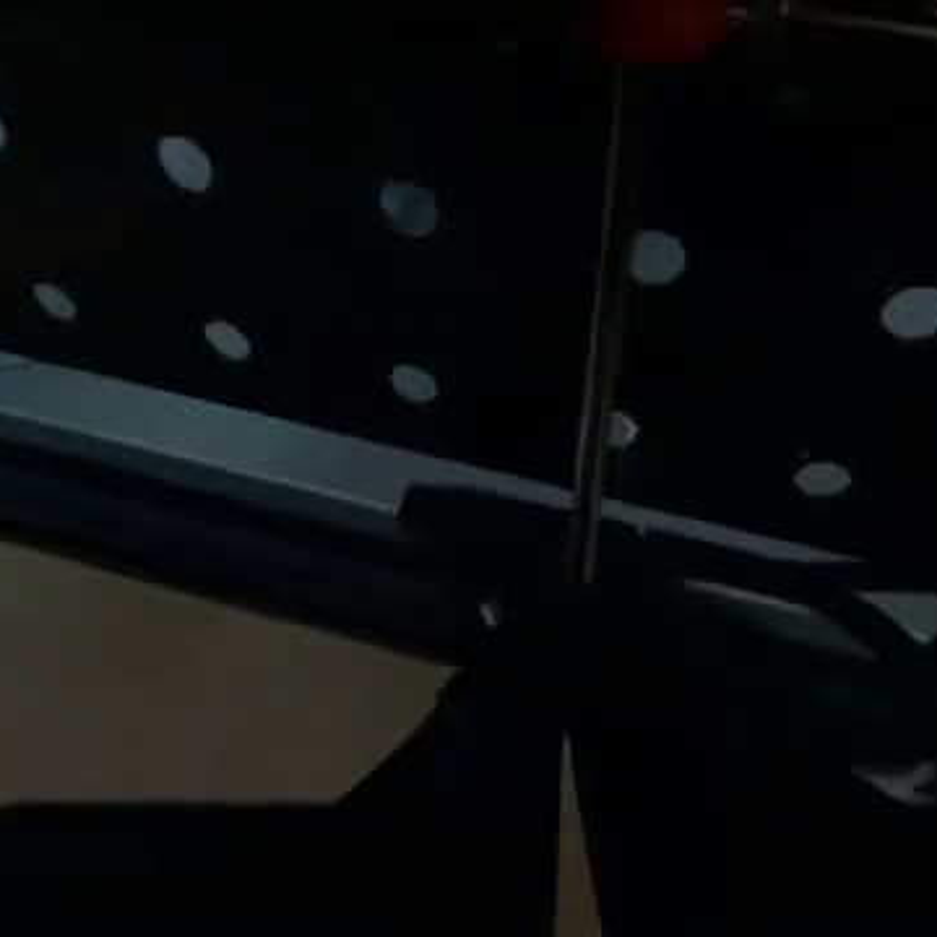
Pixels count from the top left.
Question: Is the thin metal rod at (623,170) left or right of the gripper, and by how much in cm? Return JSON. Use signs: + is right.
Answer: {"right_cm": 0.6}

Question: Would the hand remain short of the thin metal rod at (623,170) following a 2 cm forward move along its axis? Return JSON.
Answer: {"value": false}

